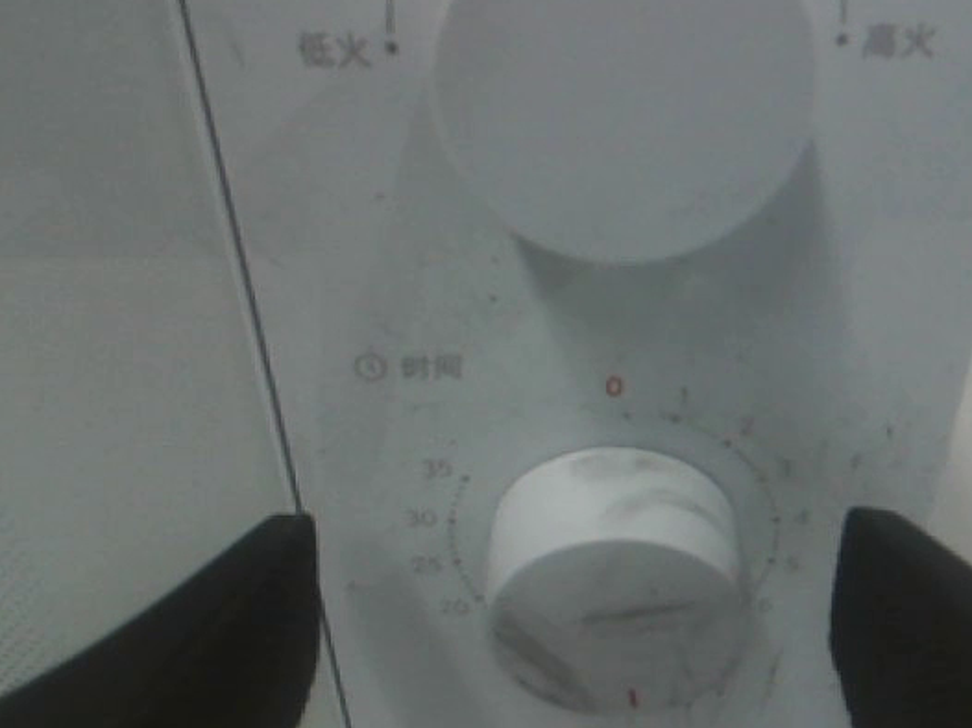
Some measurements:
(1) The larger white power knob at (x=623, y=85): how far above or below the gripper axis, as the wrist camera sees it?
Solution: Looks like 6.3 cm up.
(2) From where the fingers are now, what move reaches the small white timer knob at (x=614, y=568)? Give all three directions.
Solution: That's 0.5 cm to the right, 0.2 cm up and 0.1 cm back.
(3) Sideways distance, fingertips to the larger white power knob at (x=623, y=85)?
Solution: Best guess: 0.4 cm to the right.
